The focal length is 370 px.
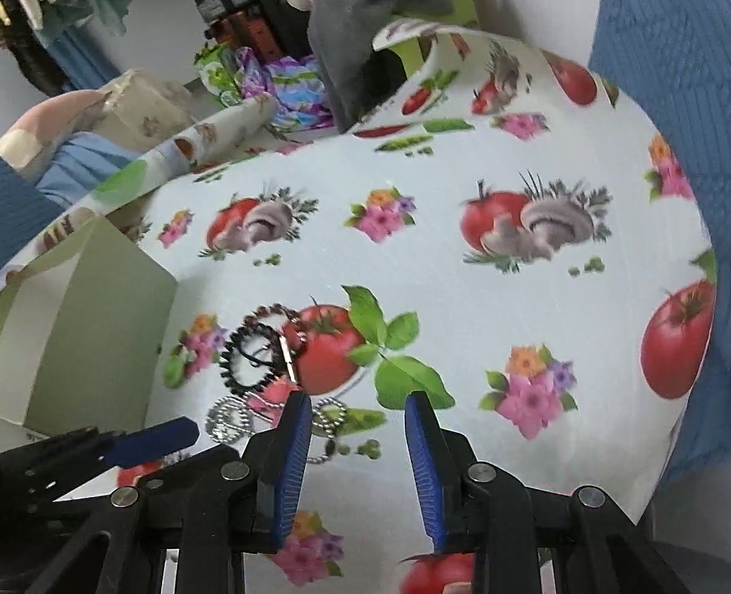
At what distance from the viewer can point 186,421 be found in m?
0.190

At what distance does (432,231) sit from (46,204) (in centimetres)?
56.2

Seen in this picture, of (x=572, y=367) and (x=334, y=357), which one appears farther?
(x=334, y=357)

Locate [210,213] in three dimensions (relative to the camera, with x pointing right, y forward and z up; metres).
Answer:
(-0.162, 0.362, 0.089)

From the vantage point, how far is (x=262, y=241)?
12.31 inches

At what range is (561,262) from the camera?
0.224 metres

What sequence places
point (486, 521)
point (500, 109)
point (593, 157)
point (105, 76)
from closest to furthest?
point (486, 521), point (593, 157), point (500, 109), point (105, 76)

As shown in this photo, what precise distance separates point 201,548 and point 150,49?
259.4 cm

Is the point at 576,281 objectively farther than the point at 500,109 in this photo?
No

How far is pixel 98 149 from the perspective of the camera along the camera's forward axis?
1.670 ft

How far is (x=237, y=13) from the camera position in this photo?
1.141 metres

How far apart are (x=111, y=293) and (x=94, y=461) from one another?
141 mm

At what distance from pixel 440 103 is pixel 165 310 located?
0.450m

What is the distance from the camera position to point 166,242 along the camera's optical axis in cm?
36.8

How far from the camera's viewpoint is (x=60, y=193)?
0.432 m

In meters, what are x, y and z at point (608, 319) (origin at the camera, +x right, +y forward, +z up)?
(0.146, 0.189, -0.013)

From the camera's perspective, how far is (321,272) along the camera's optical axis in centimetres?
27.9
